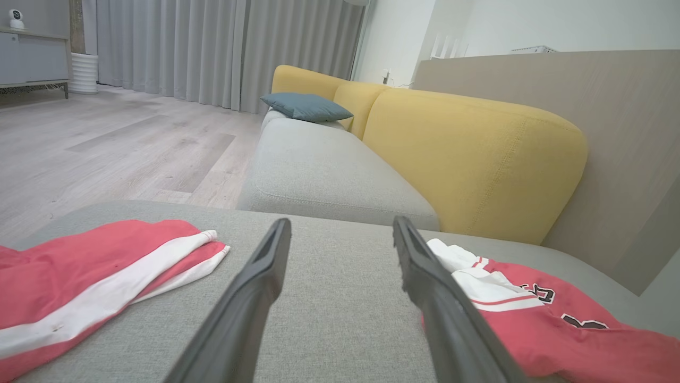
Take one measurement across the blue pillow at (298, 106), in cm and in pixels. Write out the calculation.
Real size: about 55.5 cm
Endpoints: (267, 104), (347, 111)
Apparent size = sqrt((347 - 267)^2 + (111 - 104)^2) = 80 px
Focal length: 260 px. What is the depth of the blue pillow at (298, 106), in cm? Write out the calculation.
Depth = focal length * real size / apparent size = 260 * 55.5 / 80 = 180.4 cm
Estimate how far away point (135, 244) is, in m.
0.269
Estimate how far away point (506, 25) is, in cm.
143.9
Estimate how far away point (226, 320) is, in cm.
6.2
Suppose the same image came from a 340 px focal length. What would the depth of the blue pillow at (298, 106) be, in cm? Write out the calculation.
Depth = focal length * real size / apparent size = 340 * 55.5 / 80 = 235.9 cm
